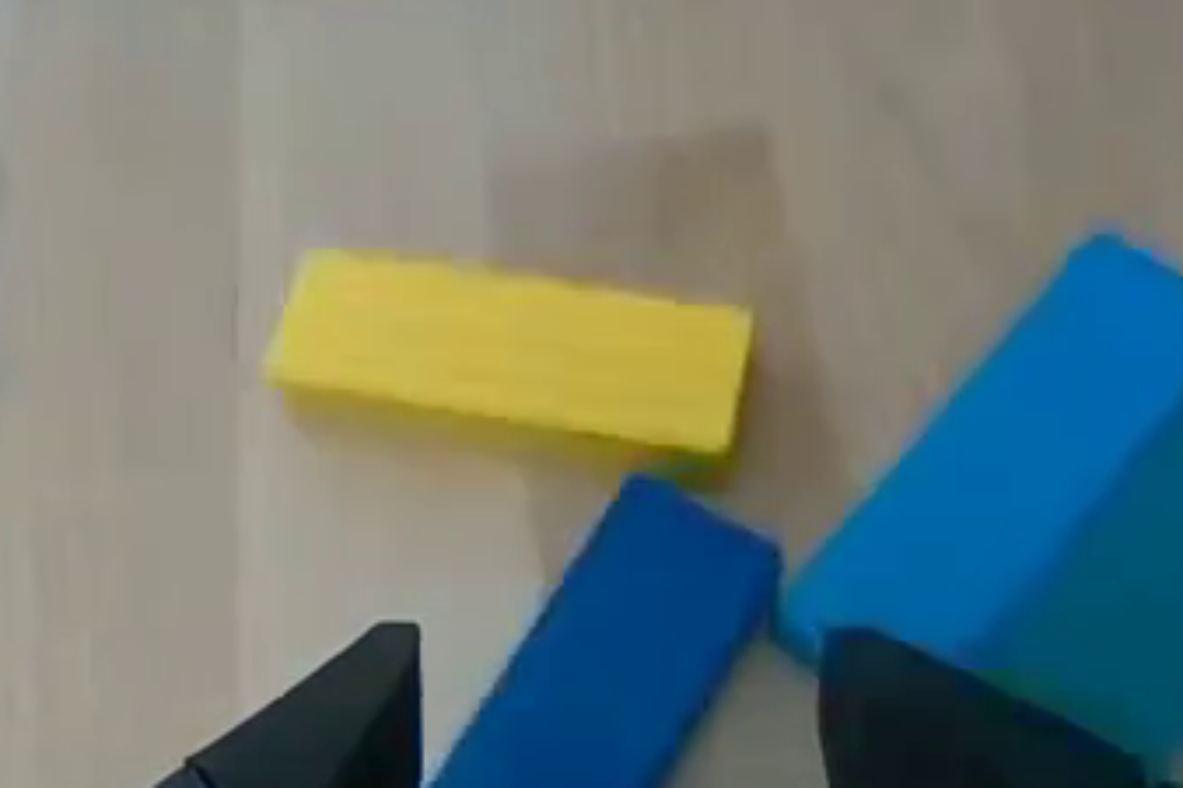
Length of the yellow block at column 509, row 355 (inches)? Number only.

2.8

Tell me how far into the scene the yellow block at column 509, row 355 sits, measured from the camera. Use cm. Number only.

17.0

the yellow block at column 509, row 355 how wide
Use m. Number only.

0.027

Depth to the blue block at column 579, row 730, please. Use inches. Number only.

5.8

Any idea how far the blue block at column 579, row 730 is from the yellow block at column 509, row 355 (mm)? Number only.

56

